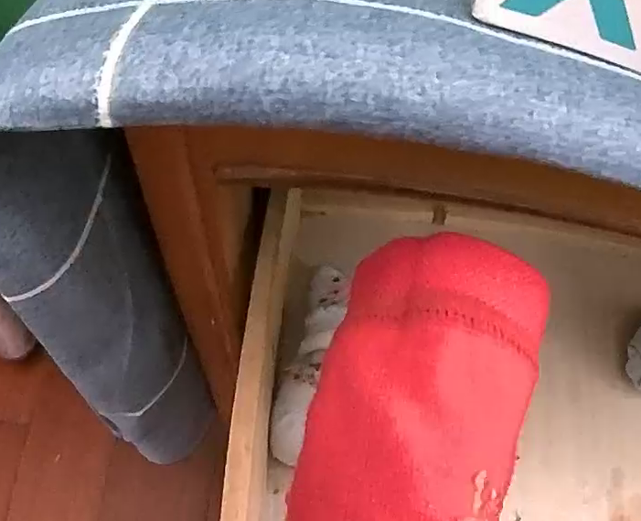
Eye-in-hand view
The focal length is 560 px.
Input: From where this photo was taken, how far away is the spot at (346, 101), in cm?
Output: 10.5 cm
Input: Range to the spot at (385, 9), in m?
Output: 0.114 m
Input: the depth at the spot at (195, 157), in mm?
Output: 197 mm
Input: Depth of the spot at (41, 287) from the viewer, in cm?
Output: 17.1 cm
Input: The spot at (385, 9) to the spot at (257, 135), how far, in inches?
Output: 3.2 in
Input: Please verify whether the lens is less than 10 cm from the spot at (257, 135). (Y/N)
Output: N
